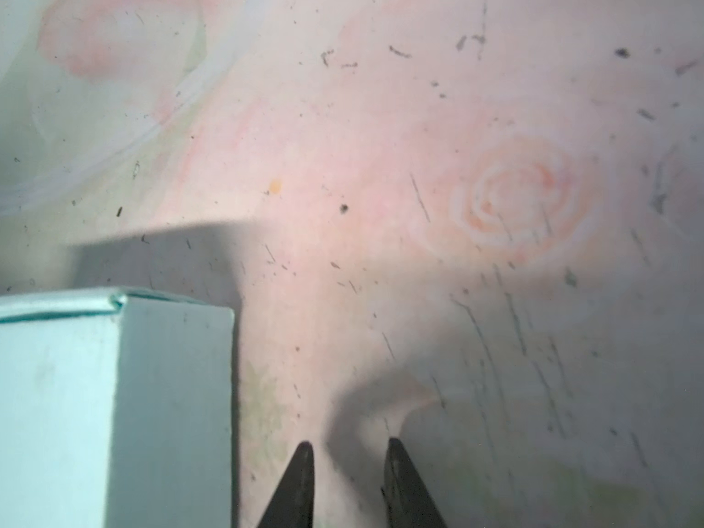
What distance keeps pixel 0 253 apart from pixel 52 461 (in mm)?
178

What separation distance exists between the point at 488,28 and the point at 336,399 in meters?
0.13

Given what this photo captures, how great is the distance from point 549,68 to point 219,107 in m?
0.14

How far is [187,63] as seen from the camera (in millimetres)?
162

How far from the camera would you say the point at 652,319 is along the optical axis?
0.275 ft

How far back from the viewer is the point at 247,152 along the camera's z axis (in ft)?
0.45

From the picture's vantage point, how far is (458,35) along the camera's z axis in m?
0.12

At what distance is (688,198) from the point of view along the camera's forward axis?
3.43 inches

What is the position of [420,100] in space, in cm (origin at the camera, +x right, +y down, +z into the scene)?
(2.5, -5.6, 11.7)

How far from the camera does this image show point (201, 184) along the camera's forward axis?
144mm

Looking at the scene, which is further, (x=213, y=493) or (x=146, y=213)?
(x=146, y=213)

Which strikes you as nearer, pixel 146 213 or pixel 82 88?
pixel 146 213

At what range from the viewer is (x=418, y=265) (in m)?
0.11

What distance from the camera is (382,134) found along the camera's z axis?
0.392 ft

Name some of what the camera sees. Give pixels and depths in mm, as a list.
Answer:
- box (63, 410): 83 mm

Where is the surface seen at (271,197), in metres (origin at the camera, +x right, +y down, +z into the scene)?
(-0.033, -0.025, 0.130)

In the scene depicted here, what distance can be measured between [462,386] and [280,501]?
59 millimetres

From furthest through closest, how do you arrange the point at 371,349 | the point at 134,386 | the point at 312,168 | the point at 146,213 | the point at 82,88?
1. the point at 82,88
2. the point at 146,213
3. the point at 312,168
4. the point at 371,349
5. the point at 134,386
